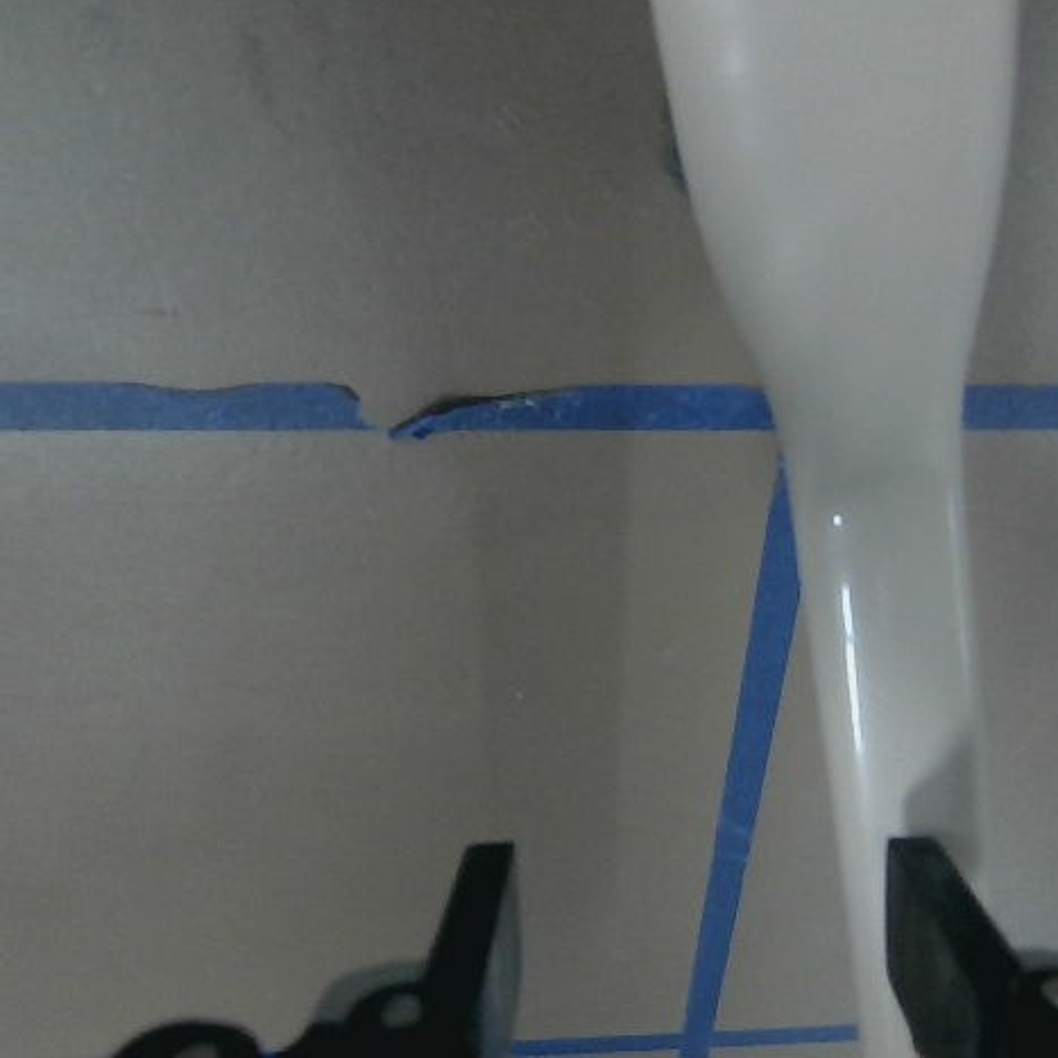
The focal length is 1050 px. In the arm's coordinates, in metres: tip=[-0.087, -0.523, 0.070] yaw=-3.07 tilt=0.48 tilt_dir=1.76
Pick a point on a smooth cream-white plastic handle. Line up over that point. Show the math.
Smooth cream-white plastic handle: at (839, 96)
Spot straight below the gripper: (653, 593)
Offset right in the image ≈ 0.017 m
Offset up in the image ≈ 0.112 m
Image right, in the arm's axes = (cos(yaw), sin(yaw)) = (cos(-3.07), sin(-3.07)) = (-0.997, -0.072)
Image up, in the arm's axes = (-sin(yaw), cos(yaw)) = (0.072, -0.997)
Move = offset right * image right + offset up * image up = 0.017 * (-0.997, -0.072) + 0.112 * (0.072, -0.997) = (-0.009, -0.113) m
Target = tip + move = (-0.087, -0.523) + (-0.009, -0.113) = (-0.096, -0.636) m
Length of the move = sqrt((-0.009)^2 + (-0.113)^2) = 0.113 m
Lined up to begin with (within 0.02 m)? 0.113 >= 0.02, so no
